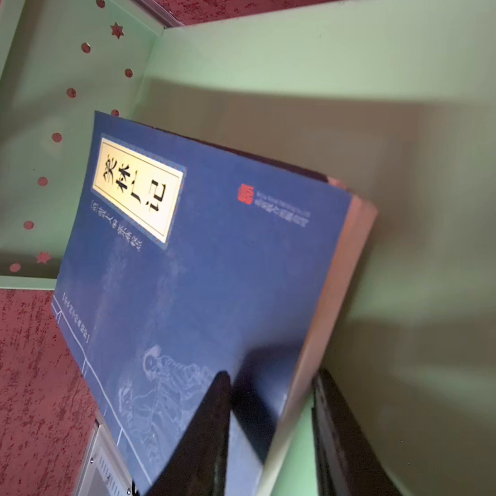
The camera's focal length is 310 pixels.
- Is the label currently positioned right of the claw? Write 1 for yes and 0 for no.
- 0
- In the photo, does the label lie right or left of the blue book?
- left
